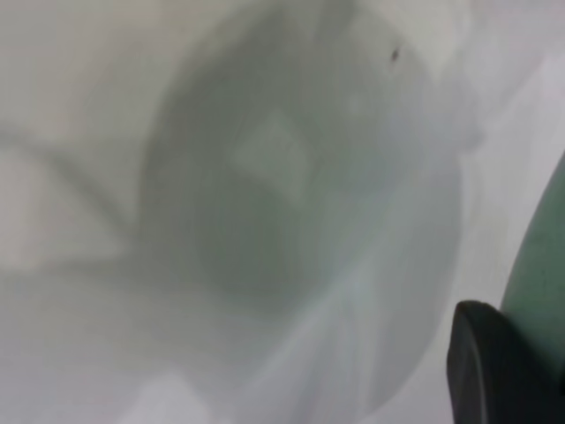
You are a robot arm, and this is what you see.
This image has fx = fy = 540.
- How far does the camera sit from pixel (154,242)?
A) 36.6 cm
B) 19.2 cm
- B
- nearer the camera? pixel (225,315) or pixel (33,123)
A) pixel (225,315)
B) pixel (33,123)
- B
- Is it pixel (201,351) or pixel (393,93) that's farther from the camera?
A) pixel (201,351)
B) pixel (393,93)
- B
- Which is nearer to the camera, would you say: pixel (428,281) or pixel (335,346)?
A) pixel (335,346)
B) pixel (428,281)
- A
- I'm wondering how far pixel (225,315) is from pixel (428,281).
A) 6.3 cm
B) 4.2 cm
C) 14.1 cm
D) 9.5 cm
- C
- Now find how far pixel (201,351) is from pixel (393,93).
A) 15.7 cm
B) 9.0 cm
- A
